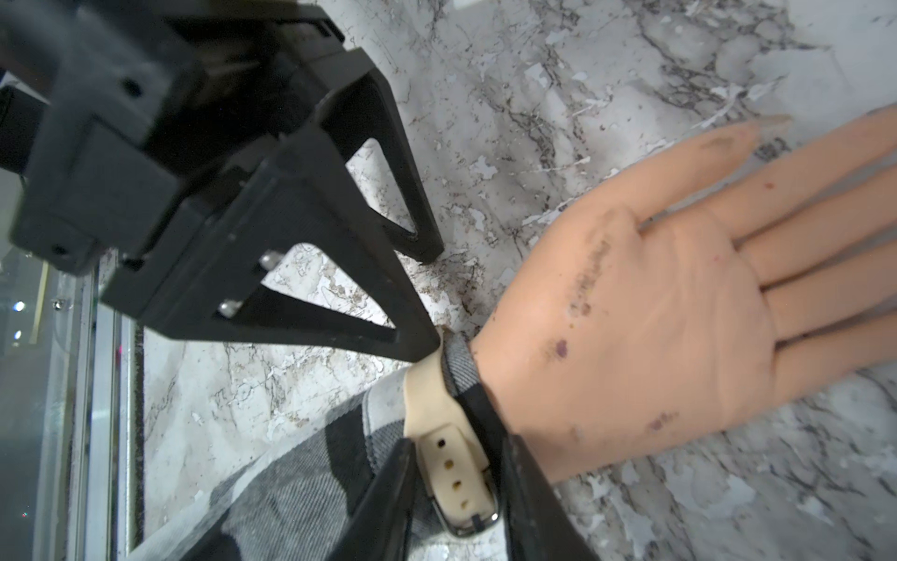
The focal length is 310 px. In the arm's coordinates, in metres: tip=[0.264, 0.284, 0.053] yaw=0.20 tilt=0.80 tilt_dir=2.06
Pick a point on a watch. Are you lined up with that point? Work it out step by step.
Watch: pixel (447, 466)
Spot straight below the gripper: (452, 457)
Error right in the image ≈ -0.001 m
Error up in the image ≈ -0.002 m
Image right, in the arm's axes = (cos(yaw), sin(yaw)) = (cos(0.20), sin(0.20)) = (0.980, 0.199)
Image up, in the arm's axes = (-sin(yaw), cos(yaw)) = (-0.199, 0.980)
Move = error right × image right + error up × image up = -0.001 × (0.980, 0.199) + (-0.002) × (-0.199, 0.980) = (-0.001, -0.002) m
Goal = tip + move = (0.264, 0.284) + (-0.001, -0.002) = (0.263, 0.282) m
Length of the move = √((-0.001)² + (-0.002)²) = 0.002 m
Lined up (within 0.02 m)? 0.002 < 0.02, so yes
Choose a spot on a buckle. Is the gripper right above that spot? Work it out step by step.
Buckle: pixel (478, 521)
Spot straight below the gripper: (452, 457)
Error right in the image ≈ 0.007 m
Error up in the image ≈ -0.016 m
Image right, in the arm's axes = (cos(yaw), sin(yaw)) = (cos(0.20), sin(0.20)) = (0.980, 0.199)
Image up, in the arm's axes = (-sin(yaw), cos(yaw)) = (-0.199, 0.980)
Move = error right × image right + error up × image up = 0.007 × (0.980, 0.199) + (-0.016) × (-0.199, 0.980) = (0.010, -0.014) m
Goal = tip + move = (0.264, 0.284) + (0.010, -0.014) = (0.274, 0.270) m
Length of the move = √(0.010² + (-0.014)²) = 0.017 m
Lined up (within 0.02 m)? 0.017 < 0.02, so yes
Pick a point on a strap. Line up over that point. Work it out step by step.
Strap: pixel (426, 388)
Spot straight below the gripper: (452, 457)
Error right in the image ≈ -0.007 m
Error up in the image ≈ 0.019 m
Image right, in the arm's axes = (cos(yaw), sin(yaw)) = (cos(0.20), sin(0.20)) = (0.980, 0.199)
Image up, in the arm's axes = (-sin(yaw), cos(yaw)) = (-0.199, 0.980)
Move = error right × image right + error up × image up = -0.007 × (0.980, 0.199) + 0.019 × (-0.199, 0.980) = (-0.011, 0.017) m
Goal = tip + move = (0.264, 0.284) + (-0.011, 0.017) = (0.253, 0.301) m
Length of the move = √((-0.011)² + 0.017²) = 0.02025 m
Lined up already (within 0.02 m)? 0.02025 ≥ 0.02, so no
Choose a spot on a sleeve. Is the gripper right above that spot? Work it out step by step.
Sleeve: pixel (291, 485)
Spot straight below the gripper: (452, 457)
Error right in the image ≈ -0.053 m
Error up in the image ≈ -0.010 m
Image right, in the arm's axes = (cos(yaw), sin(yaw)) = (cos(0.20), sin(0.20)) = (0.980, 0.199)
Image up, in the arm's axes = (-sin(yaw), cos(yaw)) = (-0.199, 0.980)
Move = error right × image right + error up × image up = -0.053 × (0.980, 0.199) + (-0.010) × (-0.199, 0.980) = (-0.050, -0.020) m
Goal = tip + move = (0.264, 0.284) + (-0.050, -0.020) = (0.214, 0.264) m
Length of the move = √((-0.050)² + (-0.020)²) = 0.054 m
Lined up (within 0.02 m)? 0.054 ≥ 0.02, so no
